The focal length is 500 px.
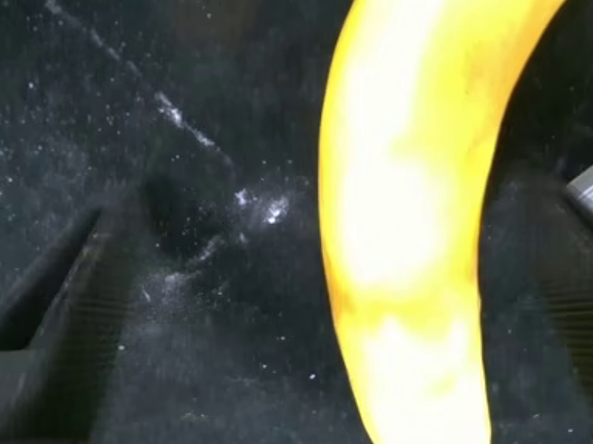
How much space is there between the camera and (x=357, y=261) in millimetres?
104

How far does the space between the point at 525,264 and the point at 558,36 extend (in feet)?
0.201

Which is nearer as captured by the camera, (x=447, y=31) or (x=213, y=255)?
(x=447, y=31)

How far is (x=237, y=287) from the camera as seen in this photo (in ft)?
0.464

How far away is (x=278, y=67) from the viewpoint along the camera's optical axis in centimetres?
11.8

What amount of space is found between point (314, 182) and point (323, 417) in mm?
79

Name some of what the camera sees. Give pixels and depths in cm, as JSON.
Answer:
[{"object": "banana", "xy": [411, 238], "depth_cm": 10.1}]

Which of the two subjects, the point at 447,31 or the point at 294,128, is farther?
the point at 294,128

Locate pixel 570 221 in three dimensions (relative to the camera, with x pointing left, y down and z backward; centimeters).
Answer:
(-5.4, 0.0, -9.9)

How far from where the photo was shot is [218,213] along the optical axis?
0.434ft

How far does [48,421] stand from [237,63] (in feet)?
0.274

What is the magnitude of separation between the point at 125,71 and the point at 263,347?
3.39 inches

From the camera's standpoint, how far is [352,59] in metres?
0.092

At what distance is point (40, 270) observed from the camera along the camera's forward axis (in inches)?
3.52

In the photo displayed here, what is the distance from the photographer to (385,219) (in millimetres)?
100

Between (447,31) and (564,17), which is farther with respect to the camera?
(564,17)

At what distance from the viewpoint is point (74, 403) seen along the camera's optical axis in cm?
8.2

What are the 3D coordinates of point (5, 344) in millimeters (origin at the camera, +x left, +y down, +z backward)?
(45, 19, -77)
